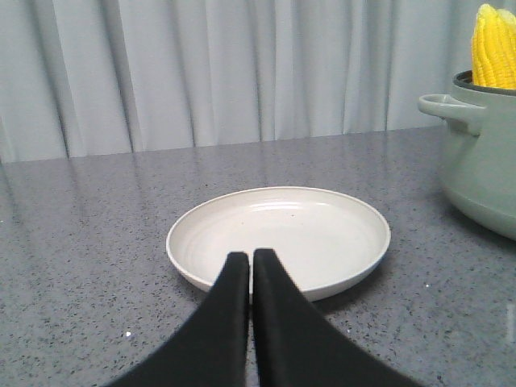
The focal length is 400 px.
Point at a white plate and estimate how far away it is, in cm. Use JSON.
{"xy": [278, 237], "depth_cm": 39.2}
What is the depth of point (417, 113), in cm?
76.6
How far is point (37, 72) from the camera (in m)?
0.724
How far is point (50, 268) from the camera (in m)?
0.387
